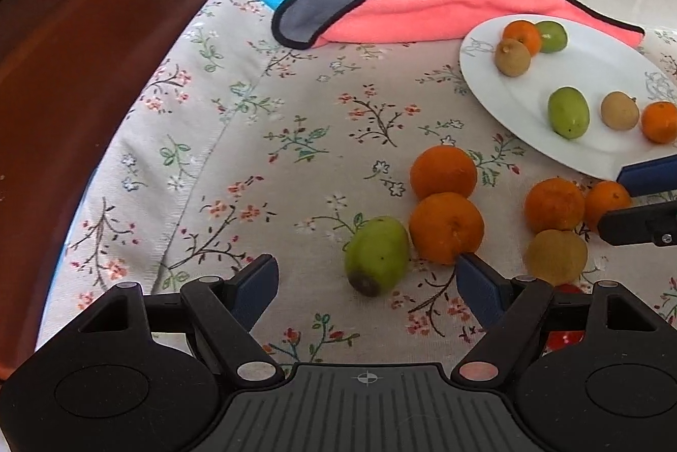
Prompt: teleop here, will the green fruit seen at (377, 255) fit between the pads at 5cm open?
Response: Yes.

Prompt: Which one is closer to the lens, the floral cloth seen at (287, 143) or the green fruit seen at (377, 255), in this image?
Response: The green fruit.

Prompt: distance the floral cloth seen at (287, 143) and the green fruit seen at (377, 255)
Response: Around 10.5cm.

